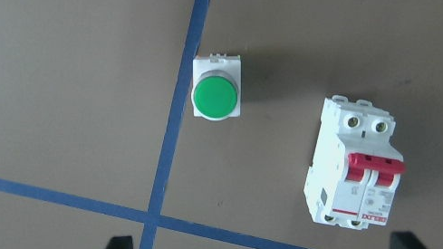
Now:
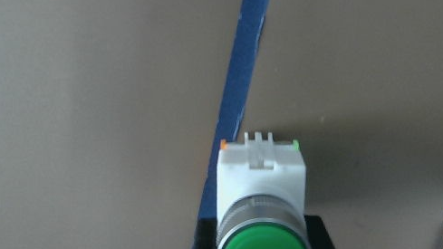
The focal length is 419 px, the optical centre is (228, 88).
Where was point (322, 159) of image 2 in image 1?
[245, 73]
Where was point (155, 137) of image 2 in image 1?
[146, 54]
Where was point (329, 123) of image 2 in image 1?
[250, 51]
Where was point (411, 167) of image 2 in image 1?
[299, 81]
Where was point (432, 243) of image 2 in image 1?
[313, 130]
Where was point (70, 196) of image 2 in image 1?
[93, 89]
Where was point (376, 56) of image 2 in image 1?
[277, 11]
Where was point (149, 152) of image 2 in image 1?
[142, 64]
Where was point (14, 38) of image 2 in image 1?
out of view
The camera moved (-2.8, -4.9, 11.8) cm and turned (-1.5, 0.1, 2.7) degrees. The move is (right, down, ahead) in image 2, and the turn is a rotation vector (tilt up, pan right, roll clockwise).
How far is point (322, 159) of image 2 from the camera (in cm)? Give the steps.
Same point in image 1: (245, 73)
Lens distortion: small
With the camera's turn undone = (245, 73) rotated by (1.5, -0.1, -2.7) degrees = (243, 61)
Parallax in y = 61 − 159 = -98 px
Pixels from centre = 61 − 88 = -27 px
Depth = (focal length × move down − pixels from centre × move ahead) ÷ parallax = (419 × (-4.9) − (-27) × 11.8) ÷ (-98) = (-2053.1 − (-318.6)) ÷ (-98) = -1734.5 ÷ (-98) = 17.7 cm
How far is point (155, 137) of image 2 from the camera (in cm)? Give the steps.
Same point in image 1: (146, 54)
Lens distortion: small
With the camera's turn undone = (146, 54) rotated by (1.5, -0.1, -2.7) degrees = (143, 47)
Parallax in y = 47 − 137 = -90 px
Pixels from centre = 47 − 88 = -41 px
Depth = (focal length × move down − pixels from centre × move ahead) ÷ parallax = (419 × (-4.9) − (-41) × 11.8) ÷ (-90) = (-2053.1 − (-483.8)) ÷ (-90) = -1569.3 ÷ (-90) = 17.4 cm
